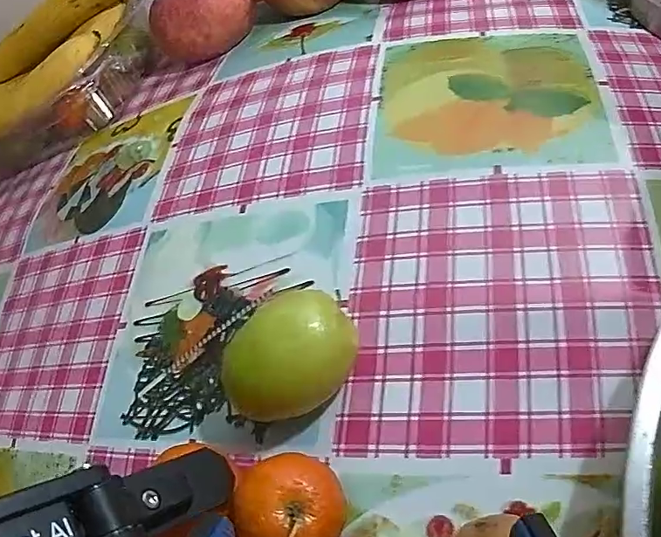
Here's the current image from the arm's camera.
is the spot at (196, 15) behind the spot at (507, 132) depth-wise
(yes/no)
yes

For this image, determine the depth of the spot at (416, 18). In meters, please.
0.326 m, roughly.

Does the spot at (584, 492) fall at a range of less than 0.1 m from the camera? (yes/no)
no

